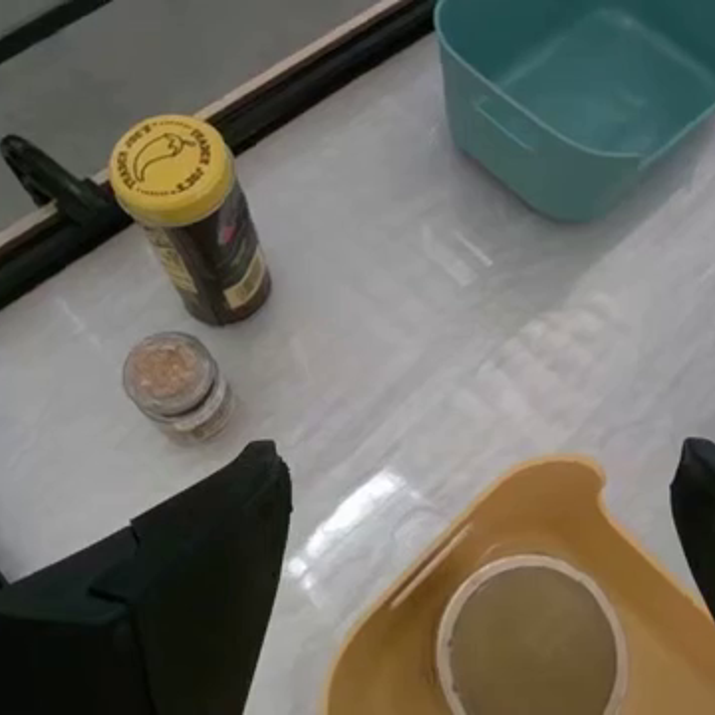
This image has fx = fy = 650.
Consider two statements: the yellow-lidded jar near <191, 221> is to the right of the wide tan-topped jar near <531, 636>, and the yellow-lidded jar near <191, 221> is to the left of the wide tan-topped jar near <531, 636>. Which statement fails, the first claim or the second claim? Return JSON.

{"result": "the first claim"}

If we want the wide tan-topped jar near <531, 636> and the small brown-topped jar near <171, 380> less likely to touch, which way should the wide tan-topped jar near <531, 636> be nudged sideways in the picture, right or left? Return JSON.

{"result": "right"}

